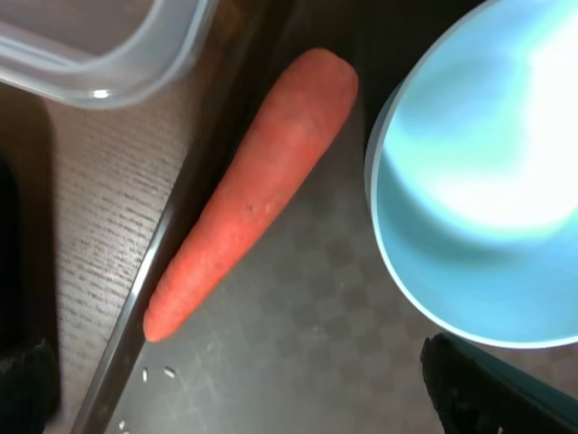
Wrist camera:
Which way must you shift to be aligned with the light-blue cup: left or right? The light-blue cup is positioned to the gripper's right.
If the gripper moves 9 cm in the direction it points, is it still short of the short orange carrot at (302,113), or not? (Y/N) N.
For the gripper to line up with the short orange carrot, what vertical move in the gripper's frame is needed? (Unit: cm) On the wrist cam picture, the short orange carrot is away from where the fingers aim, vertically, by 4 cm up.
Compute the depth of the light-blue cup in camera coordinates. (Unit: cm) The distance from the camera to the light-blue cup is 17 cm.
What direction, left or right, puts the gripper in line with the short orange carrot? To line up with the short orange carrot, the gripper must shift right.
